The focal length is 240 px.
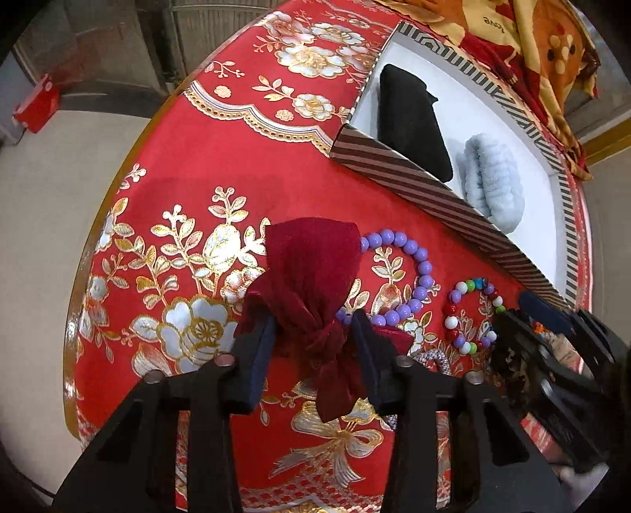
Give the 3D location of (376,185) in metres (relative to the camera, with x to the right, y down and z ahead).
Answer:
(0.043, -0.048, 0.153)

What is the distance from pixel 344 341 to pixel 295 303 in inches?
1.23

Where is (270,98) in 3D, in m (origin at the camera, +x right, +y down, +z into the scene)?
(-0.030, -0.115, 0.148)

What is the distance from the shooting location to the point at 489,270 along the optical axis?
0.546 ft

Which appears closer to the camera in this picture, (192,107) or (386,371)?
(386,371)

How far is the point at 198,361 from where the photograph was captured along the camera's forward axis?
0.12 metres

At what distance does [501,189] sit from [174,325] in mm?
241

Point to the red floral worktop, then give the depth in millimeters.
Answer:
(245, 157), 138 millimeters

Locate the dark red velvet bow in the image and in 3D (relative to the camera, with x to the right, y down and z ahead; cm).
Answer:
(311, 276), at (0.0, 0.8, 10.4)

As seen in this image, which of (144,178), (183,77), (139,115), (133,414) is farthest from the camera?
(139,115)

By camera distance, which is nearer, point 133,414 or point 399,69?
point 133,414

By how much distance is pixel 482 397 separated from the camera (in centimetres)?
5.4

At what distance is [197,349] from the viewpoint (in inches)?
4.63

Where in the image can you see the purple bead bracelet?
(398, 272)

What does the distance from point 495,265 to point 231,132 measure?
0.762ft

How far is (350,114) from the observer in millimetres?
114

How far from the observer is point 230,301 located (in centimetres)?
12.6

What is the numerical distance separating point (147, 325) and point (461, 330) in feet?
0.69

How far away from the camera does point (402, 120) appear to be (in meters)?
0.12

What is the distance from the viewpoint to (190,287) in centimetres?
12.2
